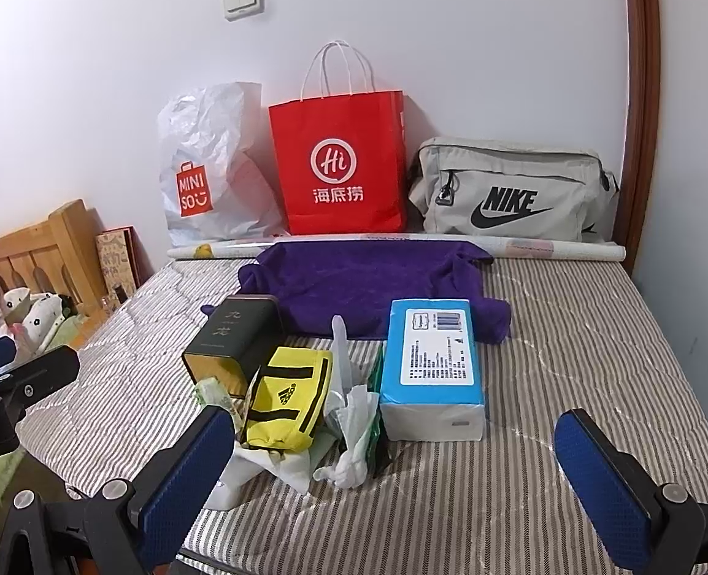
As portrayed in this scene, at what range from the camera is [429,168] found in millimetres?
644

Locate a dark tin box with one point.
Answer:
[234,338]

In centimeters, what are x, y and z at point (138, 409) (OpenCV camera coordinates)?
(-27.1, 14.6, 39.7)

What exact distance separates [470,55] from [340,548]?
77.5cm

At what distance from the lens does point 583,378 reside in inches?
14.13

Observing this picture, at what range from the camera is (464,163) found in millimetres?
609

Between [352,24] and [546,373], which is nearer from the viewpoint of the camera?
[546,373]

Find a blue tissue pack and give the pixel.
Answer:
(434, 369)

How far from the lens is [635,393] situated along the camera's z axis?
32.3 cm

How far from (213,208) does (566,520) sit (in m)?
0.717

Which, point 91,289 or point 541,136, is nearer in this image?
point 541,136

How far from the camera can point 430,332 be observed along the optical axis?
1.217ft

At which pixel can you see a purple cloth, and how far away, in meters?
(363, 283), 0.577 meters

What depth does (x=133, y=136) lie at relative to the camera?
81.3cm

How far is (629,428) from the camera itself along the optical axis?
0.942 feet

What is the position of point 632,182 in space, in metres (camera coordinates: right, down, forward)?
(0.572, -0.227, 0.609)

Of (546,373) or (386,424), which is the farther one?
(546,373)

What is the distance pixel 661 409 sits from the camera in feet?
0.961

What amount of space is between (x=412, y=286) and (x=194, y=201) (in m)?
0.453

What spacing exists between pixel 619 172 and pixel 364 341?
663mm
